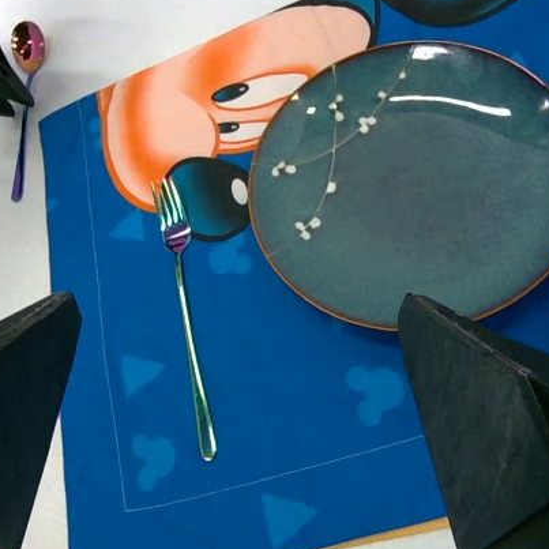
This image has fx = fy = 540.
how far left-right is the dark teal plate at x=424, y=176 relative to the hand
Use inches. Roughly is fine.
Approximately 5 inches right.

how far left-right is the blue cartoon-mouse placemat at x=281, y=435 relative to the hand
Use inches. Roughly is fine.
Approximately 1 inch right.

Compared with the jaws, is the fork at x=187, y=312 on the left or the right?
From what I can see, left.

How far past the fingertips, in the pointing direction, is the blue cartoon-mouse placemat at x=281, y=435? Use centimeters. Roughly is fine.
About 4 centimeters along the axis.

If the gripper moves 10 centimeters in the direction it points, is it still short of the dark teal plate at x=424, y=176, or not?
Yes.

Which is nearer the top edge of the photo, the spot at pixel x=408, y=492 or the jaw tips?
The jaw tips are closer to the top edge than the spot at pixel x=408, y=492.

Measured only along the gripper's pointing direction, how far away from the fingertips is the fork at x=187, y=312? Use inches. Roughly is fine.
Approximately 5 inches.

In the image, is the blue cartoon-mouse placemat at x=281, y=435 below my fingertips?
Yes.

